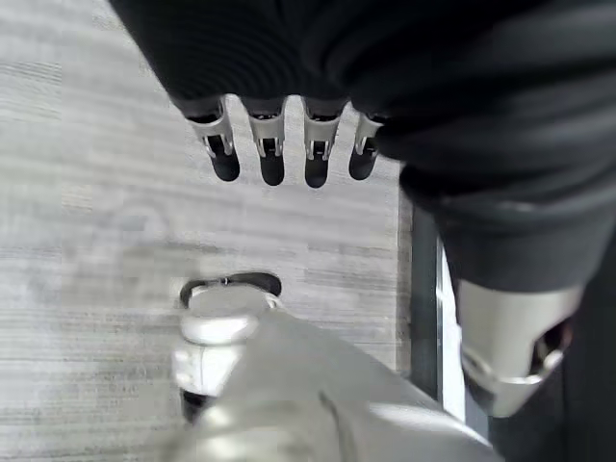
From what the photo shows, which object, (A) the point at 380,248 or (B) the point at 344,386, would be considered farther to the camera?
(A) the point at 380,248

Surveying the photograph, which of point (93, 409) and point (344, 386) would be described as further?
point (93, 409)

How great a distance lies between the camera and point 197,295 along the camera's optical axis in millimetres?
354

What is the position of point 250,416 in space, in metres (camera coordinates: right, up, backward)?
(-0.033, -0.087, -0.156)

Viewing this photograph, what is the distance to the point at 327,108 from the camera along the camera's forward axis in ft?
0.36

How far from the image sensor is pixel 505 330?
2.94 inches

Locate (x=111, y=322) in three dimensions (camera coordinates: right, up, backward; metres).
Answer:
(-0.346, -0.128, -0.513)

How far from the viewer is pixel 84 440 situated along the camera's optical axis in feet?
1.56

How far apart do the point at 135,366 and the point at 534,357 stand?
1.952ft

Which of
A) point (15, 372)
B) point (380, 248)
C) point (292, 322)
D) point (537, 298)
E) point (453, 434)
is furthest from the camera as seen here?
point (380, 248)

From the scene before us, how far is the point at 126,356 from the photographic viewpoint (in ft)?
1.68

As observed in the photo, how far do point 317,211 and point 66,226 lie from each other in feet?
1.52

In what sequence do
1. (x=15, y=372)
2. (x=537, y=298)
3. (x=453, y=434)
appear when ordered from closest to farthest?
(x=537, y=298) → (x=453, y=434) → (x=15, y=372)

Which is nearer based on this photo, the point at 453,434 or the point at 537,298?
the point at 537,298

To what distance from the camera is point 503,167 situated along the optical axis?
0.156 ft

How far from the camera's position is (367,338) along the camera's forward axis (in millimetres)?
689

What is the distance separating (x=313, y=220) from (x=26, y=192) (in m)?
0.51

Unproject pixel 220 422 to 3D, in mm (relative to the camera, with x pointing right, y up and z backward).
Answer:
(-48, -90, -155)

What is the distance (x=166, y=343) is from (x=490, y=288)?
22.93 inches

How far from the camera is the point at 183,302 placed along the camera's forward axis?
557mm

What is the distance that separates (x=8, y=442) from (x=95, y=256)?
303 millimetres

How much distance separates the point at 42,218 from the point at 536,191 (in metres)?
0.67

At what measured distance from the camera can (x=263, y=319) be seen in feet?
0.88
